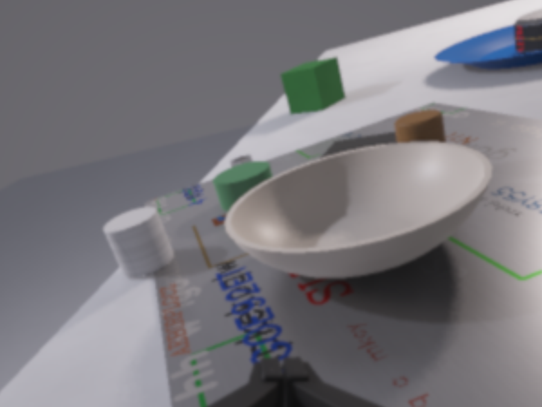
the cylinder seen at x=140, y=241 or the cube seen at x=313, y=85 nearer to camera The cylinder, by the look of it.
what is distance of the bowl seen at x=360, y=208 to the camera The depth is 12 in.
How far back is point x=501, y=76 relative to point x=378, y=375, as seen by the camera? It's 14 in deeper.
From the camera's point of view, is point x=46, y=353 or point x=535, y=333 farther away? Point x=46, y=353 is further.
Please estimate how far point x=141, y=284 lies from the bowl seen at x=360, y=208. Approximately 5 in.
